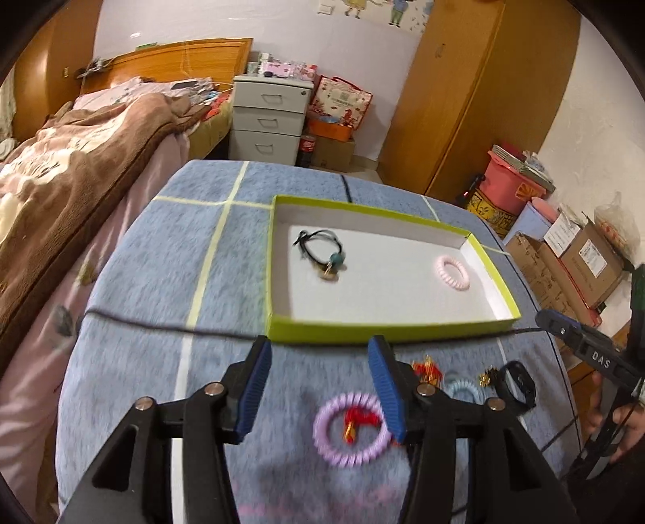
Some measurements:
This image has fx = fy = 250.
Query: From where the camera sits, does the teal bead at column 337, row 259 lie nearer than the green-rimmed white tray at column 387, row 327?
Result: no
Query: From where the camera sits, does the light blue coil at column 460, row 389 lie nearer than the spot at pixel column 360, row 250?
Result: yes
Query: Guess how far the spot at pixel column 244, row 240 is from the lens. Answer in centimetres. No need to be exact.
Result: It's about 24 cm away.
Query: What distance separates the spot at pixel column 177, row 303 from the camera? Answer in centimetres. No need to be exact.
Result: 17 cm, roughly.
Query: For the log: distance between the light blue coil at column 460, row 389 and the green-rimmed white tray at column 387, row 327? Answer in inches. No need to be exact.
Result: Close to 4 in.
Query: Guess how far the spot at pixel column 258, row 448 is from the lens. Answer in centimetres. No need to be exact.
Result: 12 cm.
